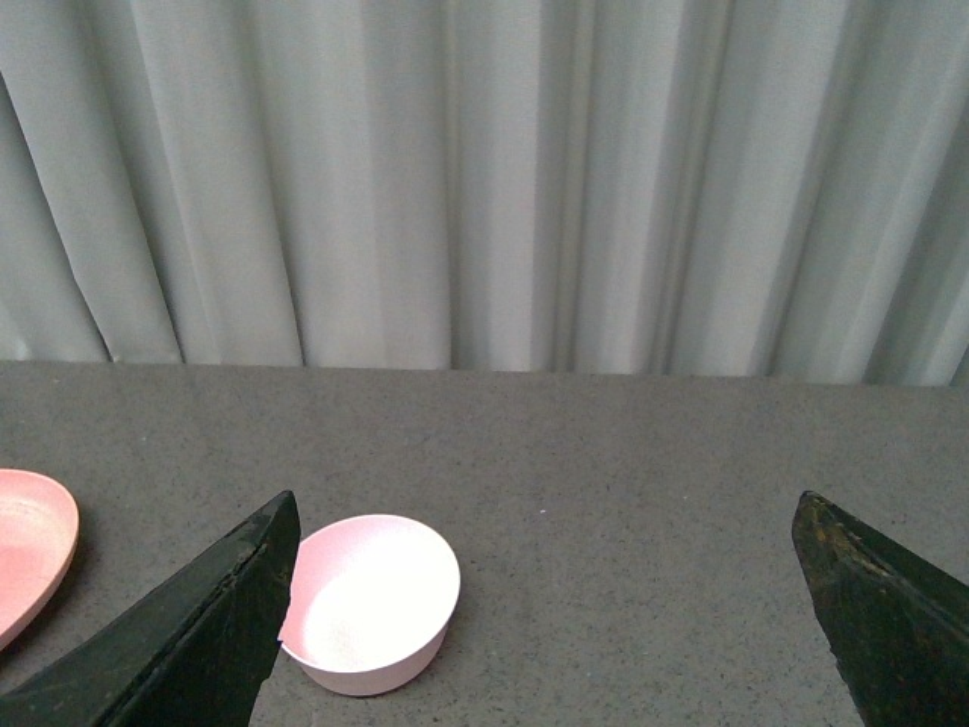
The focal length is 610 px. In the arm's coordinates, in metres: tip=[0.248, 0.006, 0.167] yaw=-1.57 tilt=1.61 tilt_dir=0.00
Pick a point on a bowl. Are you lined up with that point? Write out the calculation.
Bowl: at (371, 600)
Where the gripper would land, going straight down: below the image
Error right in the image ≈ -0.094 m
Error up in the image ≈ 0.226 m
Image right, in the arm's axes = (cos(yaw), sin(yaw)) = (cos(-1.57), sin(-1.57)) = (0.001, -1.000)
Image up, in the arm's axes = (-sin(yaw), cos(yaw)) = (1.000, 0.001)
Move = error right × image right + error up × image up = -0.094 × (0.001, -1.000) + 0.226 × (1.000, 0.001) = (0.226, 0.094) m
Target = tip + move = (0.248, 0.006) + (0.226, 0.094) = (0.474, 0.100) m
Distance to move = √(0.226² + 0.094²) = 0.245 m
Lined up (within 0.02 m)? 0.245 ≥ 0.02, so no
